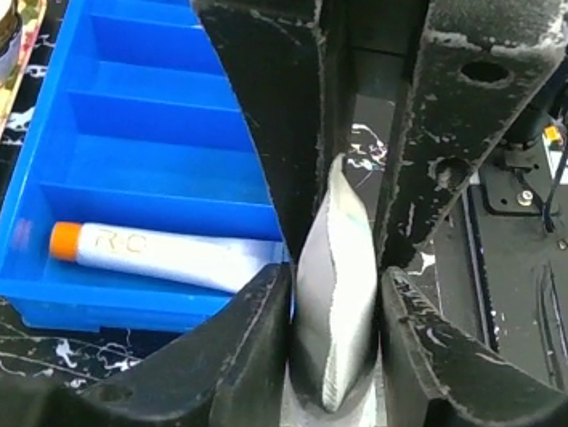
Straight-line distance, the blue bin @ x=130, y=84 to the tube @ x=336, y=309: 49.8cm.
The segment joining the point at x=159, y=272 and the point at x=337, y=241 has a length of 37.0cm.
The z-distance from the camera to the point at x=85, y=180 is 52.5cm.
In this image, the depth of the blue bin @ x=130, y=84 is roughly 57.4cm.
